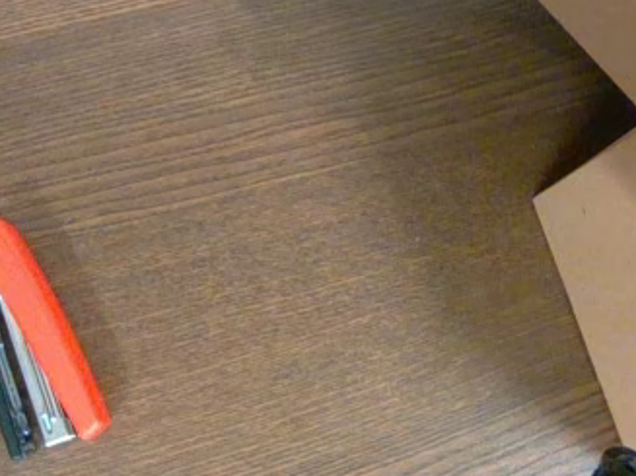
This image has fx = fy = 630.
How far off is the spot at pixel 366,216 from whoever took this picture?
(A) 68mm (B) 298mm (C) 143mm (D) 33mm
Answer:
B
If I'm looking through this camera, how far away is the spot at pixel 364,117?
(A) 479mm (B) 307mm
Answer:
B
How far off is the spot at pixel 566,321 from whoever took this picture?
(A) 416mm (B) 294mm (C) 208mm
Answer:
B
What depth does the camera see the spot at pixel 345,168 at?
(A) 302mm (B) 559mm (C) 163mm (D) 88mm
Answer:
A
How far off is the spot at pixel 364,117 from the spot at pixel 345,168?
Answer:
27mm
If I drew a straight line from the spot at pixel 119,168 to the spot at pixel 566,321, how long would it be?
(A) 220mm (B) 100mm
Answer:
A
